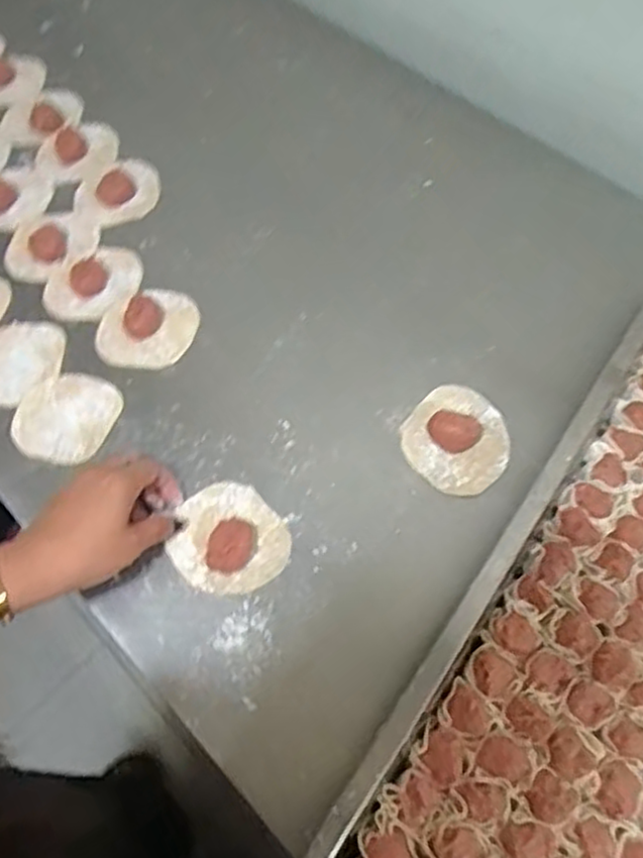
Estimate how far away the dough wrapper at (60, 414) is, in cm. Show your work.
Opposite edges: (12, 417), (119, 417)
Actual size ≈ 8.7 cm
Size in pixels = 119 − 12 = 107 px
Focal length ≈ 710 px
Depth = focal length × actual size ÷ size in pixels = 710 × 8.7 ÷ 107 = 57.7 cm
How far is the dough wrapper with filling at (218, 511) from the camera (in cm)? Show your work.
Opposite edges: (164, 546), (292, 546)
Actual size ≈ 9.3 cm
Size in pixels = 292 − 164 = 128 px
Depth = focal length × actual size ÷ size in pixels = 710 × 9.3 ÷ 128 = 51.6 cm
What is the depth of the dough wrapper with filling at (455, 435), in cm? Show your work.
Opposite edges: (417, 404), (498, 479)
Actual size ≈ 8.6 cm
Size in pixels = √((498 − 417)² + (479 − 404)²) = 110 px
Depth = focal length × actual size ÷ size in pixels = 710 × 8.6 ÷ 110 = 55.5 cm
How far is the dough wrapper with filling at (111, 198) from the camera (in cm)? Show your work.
Opposite edges: (73, 196), (160, 196)
Actual size ≈ 8.6 cm
Size in pixels = 160 − 73 = 87 px
Depth = focal length × actual size ÷ size in pixels = 710 × 8.6 ÷ 87 = 70.2 cm
